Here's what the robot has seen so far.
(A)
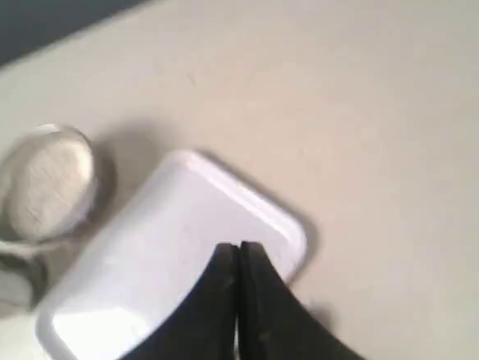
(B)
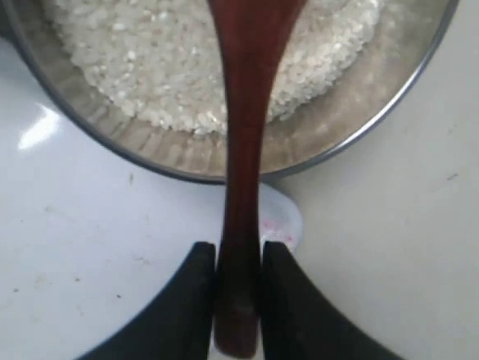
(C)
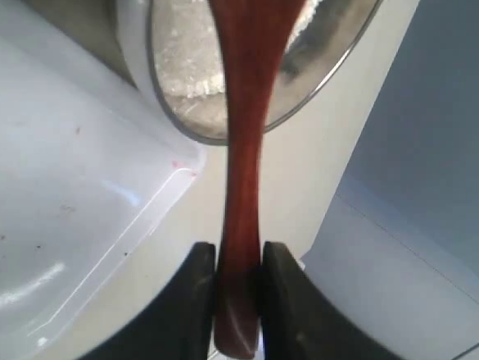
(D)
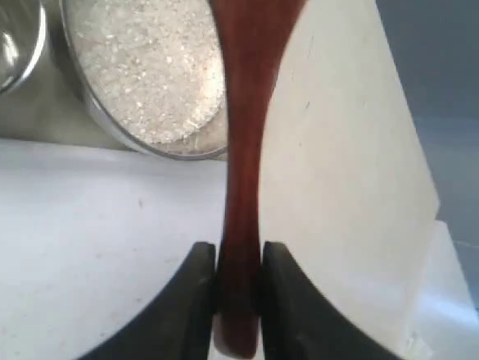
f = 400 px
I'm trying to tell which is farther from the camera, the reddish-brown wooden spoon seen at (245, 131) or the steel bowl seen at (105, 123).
steel bowl
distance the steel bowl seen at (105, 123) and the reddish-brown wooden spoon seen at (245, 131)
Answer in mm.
113
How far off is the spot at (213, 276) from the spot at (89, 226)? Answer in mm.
166
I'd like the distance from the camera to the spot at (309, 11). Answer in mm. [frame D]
372
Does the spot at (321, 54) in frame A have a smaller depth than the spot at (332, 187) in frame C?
yes
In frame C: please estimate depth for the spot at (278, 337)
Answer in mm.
86
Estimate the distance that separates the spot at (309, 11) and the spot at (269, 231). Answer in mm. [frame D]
208
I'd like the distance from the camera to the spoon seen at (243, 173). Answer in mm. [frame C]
95
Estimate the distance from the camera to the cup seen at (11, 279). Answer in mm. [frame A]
415
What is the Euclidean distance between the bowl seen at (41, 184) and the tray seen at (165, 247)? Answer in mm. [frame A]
171
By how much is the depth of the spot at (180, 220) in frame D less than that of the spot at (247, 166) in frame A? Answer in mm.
153
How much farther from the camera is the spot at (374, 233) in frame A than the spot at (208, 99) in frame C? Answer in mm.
182
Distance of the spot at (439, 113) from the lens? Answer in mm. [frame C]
624
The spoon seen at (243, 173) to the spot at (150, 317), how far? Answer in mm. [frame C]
37
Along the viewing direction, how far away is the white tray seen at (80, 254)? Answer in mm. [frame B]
213
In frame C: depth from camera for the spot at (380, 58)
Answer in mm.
418
